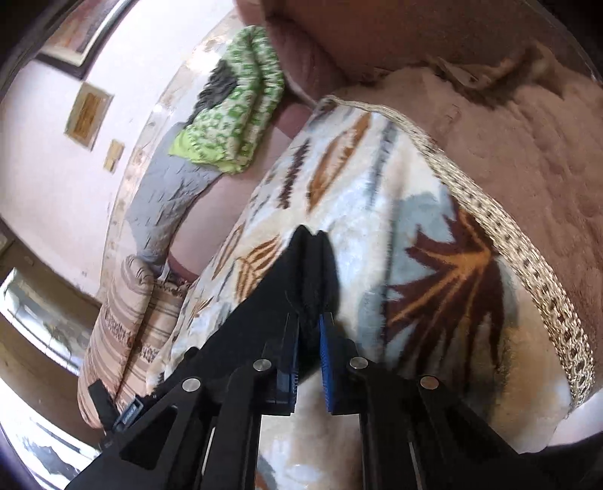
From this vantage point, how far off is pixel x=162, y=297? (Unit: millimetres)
694 mm
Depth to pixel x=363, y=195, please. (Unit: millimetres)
189 mm
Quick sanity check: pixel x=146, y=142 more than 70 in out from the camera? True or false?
false
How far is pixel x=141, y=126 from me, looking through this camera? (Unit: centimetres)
72.2 cm
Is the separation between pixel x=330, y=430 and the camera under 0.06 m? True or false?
false
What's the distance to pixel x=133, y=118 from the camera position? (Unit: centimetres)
68.8 cm
